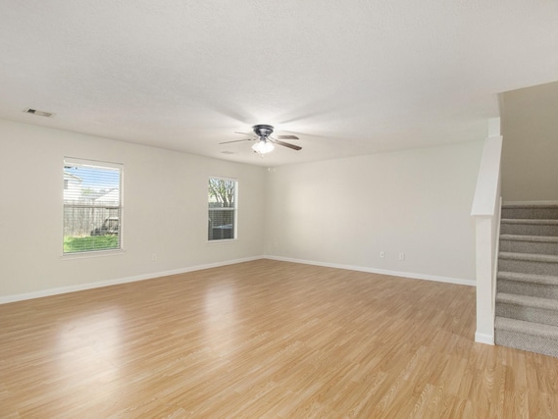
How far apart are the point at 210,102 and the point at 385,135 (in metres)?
2.80

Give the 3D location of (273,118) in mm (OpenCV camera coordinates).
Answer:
(-75, -1147, 3851)

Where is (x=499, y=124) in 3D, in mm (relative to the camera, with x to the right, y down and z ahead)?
(2731, -1057, 3791)

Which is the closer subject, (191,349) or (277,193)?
(191,349)

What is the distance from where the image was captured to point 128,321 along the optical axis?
3.46 m

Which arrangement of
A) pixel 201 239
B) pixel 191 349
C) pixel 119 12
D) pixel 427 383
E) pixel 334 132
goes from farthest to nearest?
pixel 201 239 → pixel 334 132 → pixel 191 349 → pixel 427 383 → pixel 119 12

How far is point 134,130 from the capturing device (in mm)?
4526

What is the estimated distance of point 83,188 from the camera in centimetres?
493

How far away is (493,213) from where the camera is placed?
2884 mm

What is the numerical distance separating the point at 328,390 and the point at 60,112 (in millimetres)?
4220

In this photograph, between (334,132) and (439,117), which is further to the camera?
(334,132)

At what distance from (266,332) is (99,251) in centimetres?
346

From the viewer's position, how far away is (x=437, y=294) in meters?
4.60

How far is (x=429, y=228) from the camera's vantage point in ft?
18.4

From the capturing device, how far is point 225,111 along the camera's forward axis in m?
3.62

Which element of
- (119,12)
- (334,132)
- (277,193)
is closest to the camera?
(119,12)

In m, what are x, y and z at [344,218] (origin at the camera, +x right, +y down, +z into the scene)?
(1.43, 0.19, 6.67)

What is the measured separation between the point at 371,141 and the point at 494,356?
138 inches

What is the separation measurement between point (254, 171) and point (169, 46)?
5.59 metres

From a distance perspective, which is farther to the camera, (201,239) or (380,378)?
(201,239)

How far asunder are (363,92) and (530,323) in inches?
107

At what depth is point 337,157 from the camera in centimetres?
665

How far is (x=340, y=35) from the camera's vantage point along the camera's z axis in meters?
2.09
